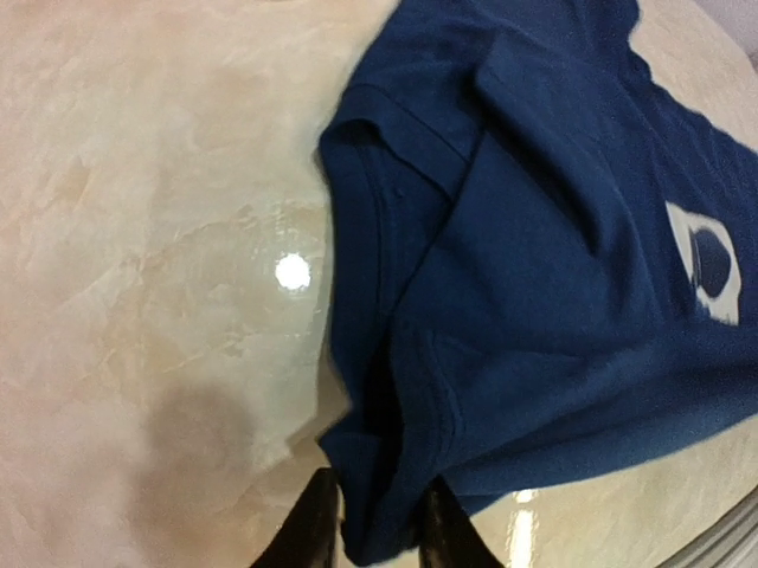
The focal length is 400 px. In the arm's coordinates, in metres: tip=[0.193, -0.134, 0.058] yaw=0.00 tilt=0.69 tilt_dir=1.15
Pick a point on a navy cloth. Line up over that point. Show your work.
Navy cloth: at (546, 310)
Where the gripper would land: (334, 445)
Error right in the picture ~ 0.099 m
Error up in the picture ~ 0.053 m
Picture right, in the arm's axes = (cos(yaw), sin(yaw)) = (cos(0.00), sin(0.00)) = (1.000, 0.000)
Picture up, in the arm's axes = (-sin(yaw), cos(yaw)) = (0.000, 1.000)
Move = error right * picture right + error up * picture up = 0.099 * (1.000, 0.000) + 0.053 * (0.000, 1.000) = (0.099, 0.053) m
New position = tip + move = (0.193, -0.134) + (0.099, 0.053) = (0.292, -0.081) m
Length of the move = sqrt(0.099**2 + 0.053**2) = 0.112 m
Lined up to begin with (within 0.02 m)? 0.112 >= 0.02, so no
